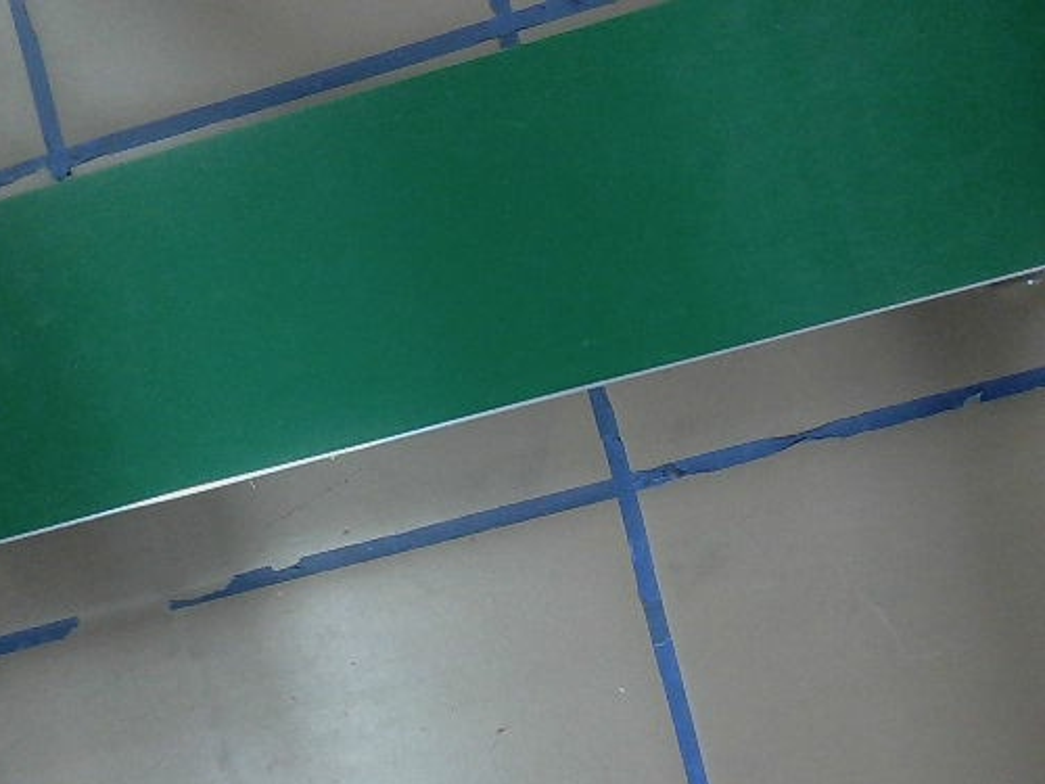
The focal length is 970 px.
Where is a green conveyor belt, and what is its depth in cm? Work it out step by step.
Position in the image: (682, 178)
Opposite edges: (453, 70), (538, 394)
Apparent size = sqrt((538 - 453)^2 + (394 - 70)^2) = 335 px
Physical size ≈ 14.5 cm
Depth = focal length * physical size / apparent size = 970 * 14.5 / 335 = 42.0 cm
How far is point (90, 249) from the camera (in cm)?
43.6
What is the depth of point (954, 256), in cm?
41.1
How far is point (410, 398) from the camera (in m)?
0.429
